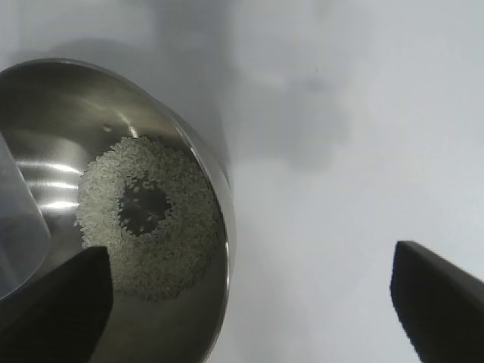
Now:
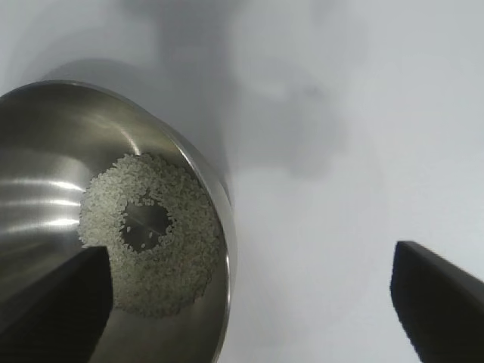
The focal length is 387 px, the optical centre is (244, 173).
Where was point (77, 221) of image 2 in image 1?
[75, 204]
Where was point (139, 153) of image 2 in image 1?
[137, 135]
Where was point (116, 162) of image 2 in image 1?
[114, 145]
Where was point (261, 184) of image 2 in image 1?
[260, 167]
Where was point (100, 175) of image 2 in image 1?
[97, 158]
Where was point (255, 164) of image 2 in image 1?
[255, 148]
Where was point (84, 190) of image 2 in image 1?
[81, 173]
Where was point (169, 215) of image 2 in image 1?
[167, 199]
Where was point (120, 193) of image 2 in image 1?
[118, 176]
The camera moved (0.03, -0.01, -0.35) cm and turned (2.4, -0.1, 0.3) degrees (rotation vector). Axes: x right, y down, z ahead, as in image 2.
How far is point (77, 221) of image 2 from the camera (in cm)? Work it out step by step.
Same point in image 1: (75, 204)
Lens distortion: small
Corrected for the turn = (75, 204) rotated by (-2.4, 0.1, -0.3) degrees = (75, 221)
Parallax in x = 75 - 77 = -2 px, too small to triangulate
Depth by eye ≈ 29.9 cm
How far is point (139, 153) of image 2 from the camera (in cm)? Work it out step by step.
Same point in image 1: (137, 135)
Lens distortion: small
Corrected for the turn = (137, 135) rotated by (-2.4, 0.1, -0.3) degrees = (138, 152)
Parallax in x = 138 - 139 = -1 px, too small to triangulate
Depth by eye ≈ 28.5 cm
